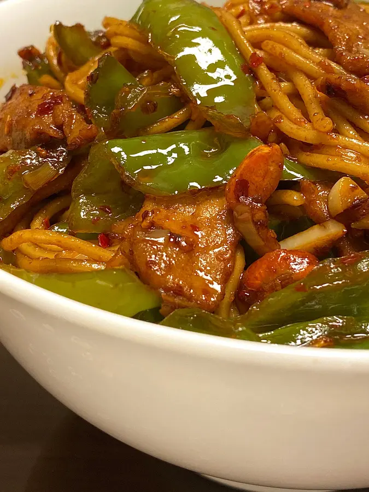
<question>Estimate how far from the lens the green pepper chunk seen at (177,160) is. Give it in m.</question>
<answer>0.243 meters.</answer>
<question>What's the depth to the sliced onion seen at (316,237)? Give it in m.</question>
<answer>0.233 meters.</answer>
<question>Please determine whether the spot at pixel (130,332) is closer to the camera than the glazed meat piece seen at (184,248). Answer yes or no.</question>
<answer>Yes.</answer>
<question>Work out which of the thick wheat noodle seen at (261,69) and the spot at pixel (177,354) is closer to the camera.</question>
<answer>The spot at pixel (177,354).</answer>
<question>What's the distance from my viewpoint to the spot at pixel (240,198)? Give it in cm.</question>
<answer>23.0 centimeters.</answer>
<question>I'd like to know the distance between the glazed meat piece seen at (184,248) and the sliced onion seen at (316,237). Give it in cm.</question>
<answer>3.6 centimeters.</answer>
